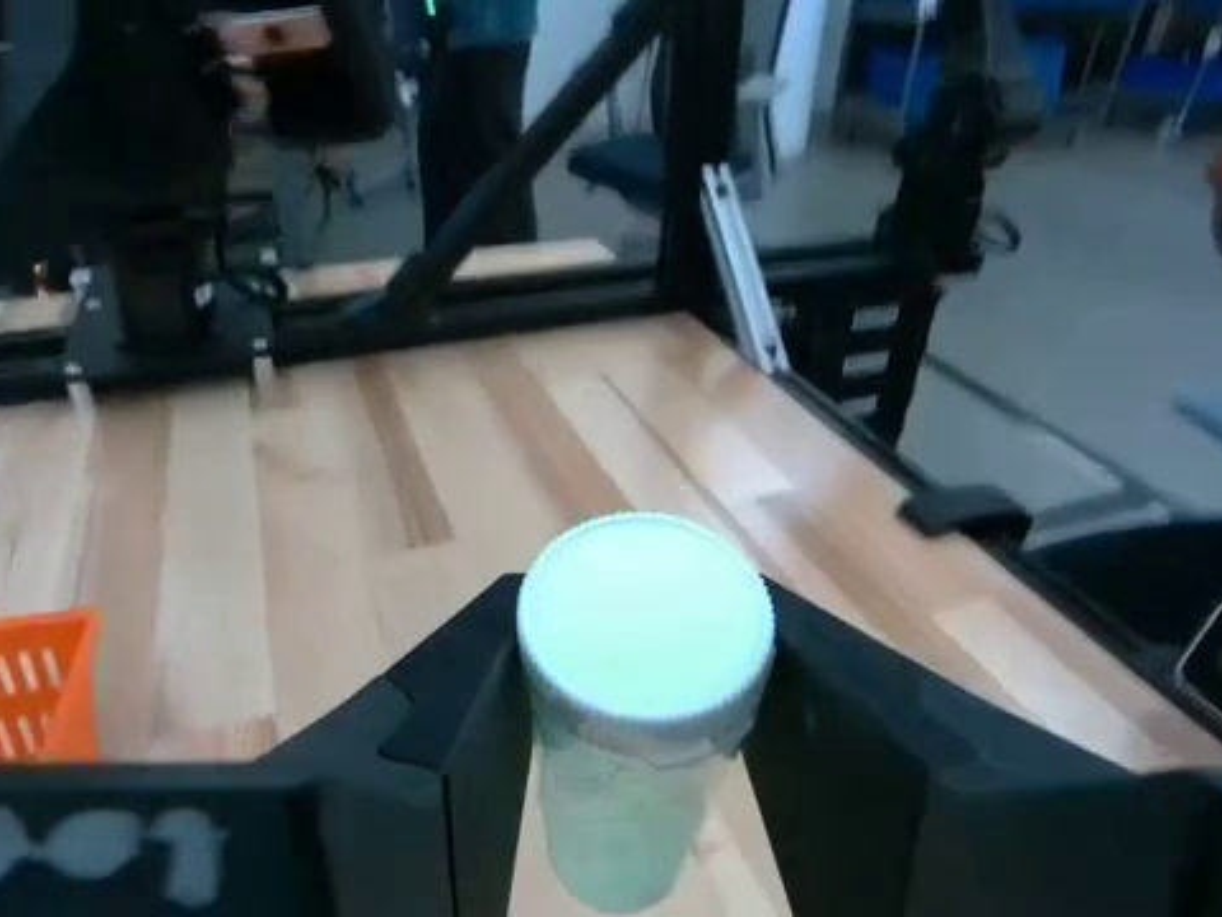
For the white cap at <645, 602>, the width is 26 millimetres.
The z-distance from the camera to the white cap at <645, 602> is 87 millimetres.
